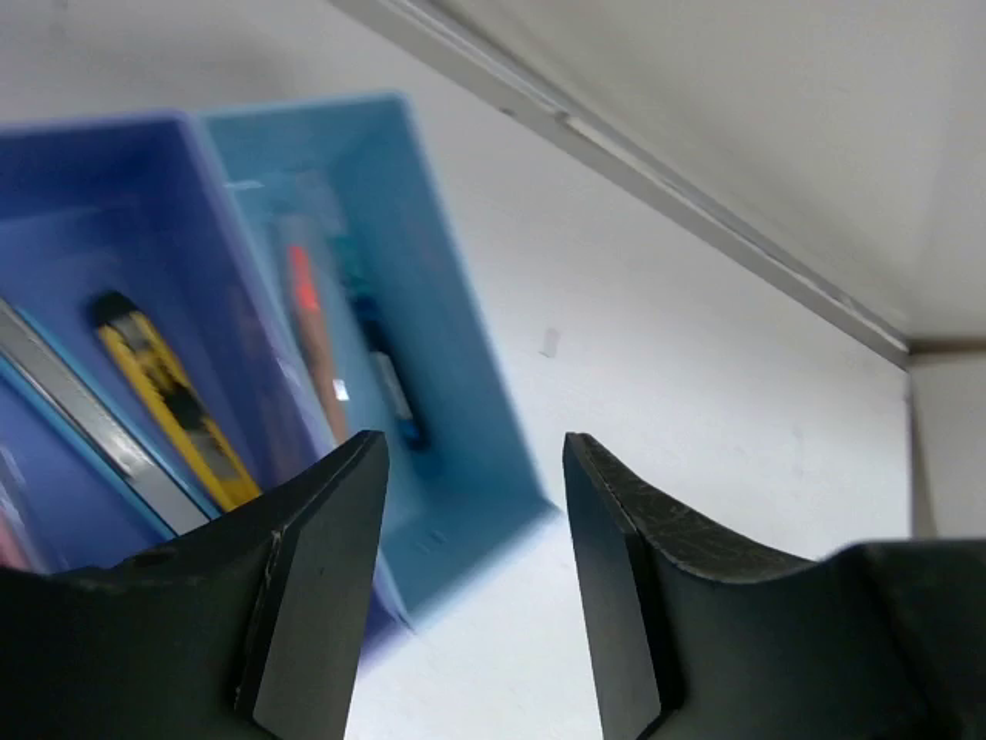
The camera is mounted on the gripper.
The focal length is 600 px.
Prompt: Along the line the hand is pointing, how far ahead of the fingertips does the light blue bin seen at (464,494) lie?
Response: About 47 mm along the axis.

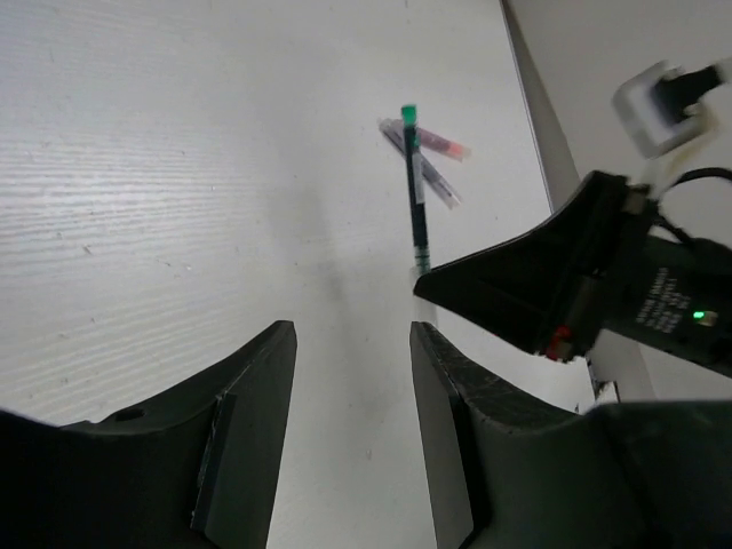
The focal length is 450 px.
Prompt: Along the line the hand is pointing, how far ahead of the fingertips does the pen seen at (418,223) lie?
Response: About 128 mm along the axis.

